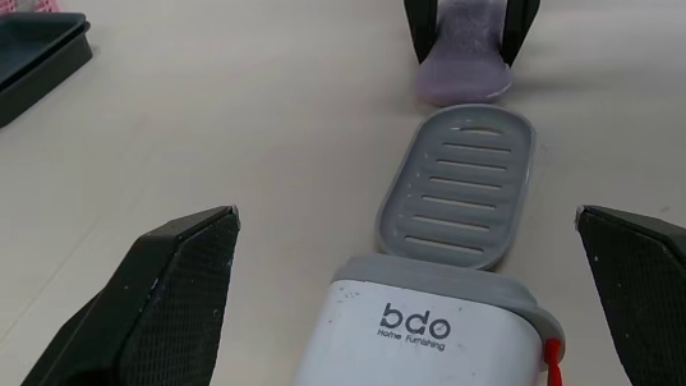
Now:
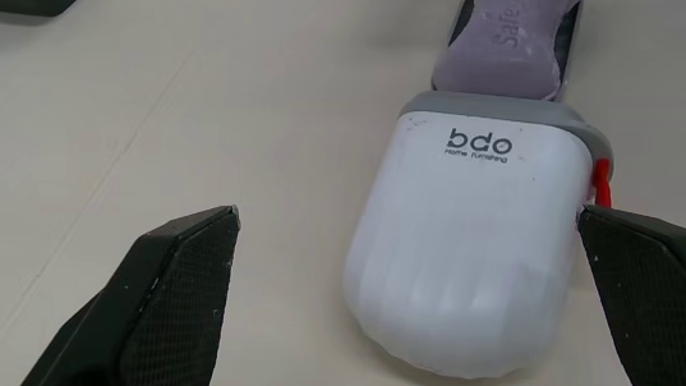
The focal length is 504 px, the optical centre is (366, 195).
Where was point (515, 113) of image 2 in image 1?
[455, 287]
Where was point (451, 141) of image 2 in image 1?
[385, 319]
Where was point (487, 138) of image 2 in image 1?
[424, 318]
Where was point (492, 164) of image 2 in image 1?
[428, 350]
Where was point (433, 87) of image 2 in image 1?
[378, 232]
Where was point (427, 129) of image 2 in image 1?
[359, 303]
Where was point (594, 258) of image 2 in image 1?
on the gripper
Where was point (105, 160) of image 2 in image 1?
[22, 300]
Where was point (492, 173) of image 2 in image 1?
[429, 360]
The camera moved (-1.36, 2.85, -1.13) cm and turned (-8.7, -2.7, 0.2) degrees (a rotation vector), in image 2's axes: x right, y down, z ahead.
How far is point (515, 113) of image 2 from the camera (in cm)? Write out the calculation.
Same point in image 1: (455, 287)
Lens distortion: small
With the camera's turn undone = (455, 287) rotated by (8.7, 2.7, -0.2) degrees = (478, 210)
Shift in y = 210 - 113 = 97 px
Pixels from centre = 210 - 195 = 15 px
Depth = (focal length * move down - pixels from centre * move ahead) / shift = (504 * 2.85 - 15 * (-1.13)) / 97 = (1436.4 - (-16.95)) / 97 = 1453.35 / 97 = 15.0 cm
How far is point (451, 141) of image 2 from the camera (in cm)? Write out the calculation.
Same point in image 1: (385, 319)
Lens distortion: small
With the camera's turn undone = (385, 319) rotated by (8.7, 2.7, -0.2) degrees = (408, 240)
Shift in y = 240 - 141 = 99 px
Pixels from centre = 240 - 195 = 45 px
Depth = (focal length * move down - pixels from centre * move ahead) / shift = (504 * 2.85 - 45 * (-1.13)) / 99 = (1436.4 - (-50.85)) / 99 = 1487.25 / 99 = 15.0 cm
